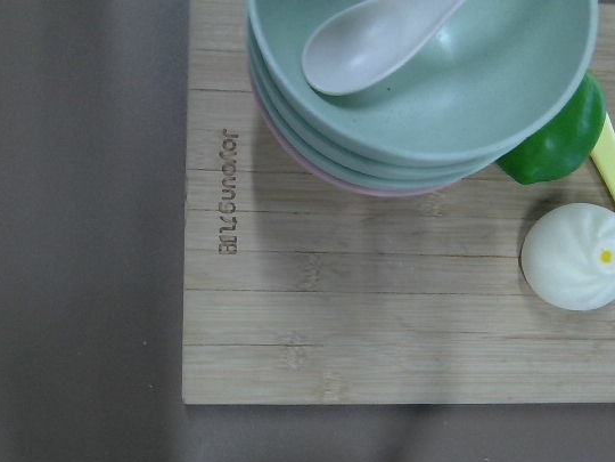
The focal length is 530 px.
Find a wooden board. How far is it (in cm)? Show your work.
Location: (351, 297)
Edge pixels: (187, 201), (611, 201)
Size in the image = 611 - 187 = 424 px
True size: about 24.8 cm
Distance from the camera = focal length * true size / size in the image = 530 * 24.8 / 424 = 31.0 cm
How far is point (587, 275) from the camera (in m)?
0.276
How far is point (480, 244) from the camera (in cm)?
30.6
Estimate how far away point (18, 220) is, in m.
0.301
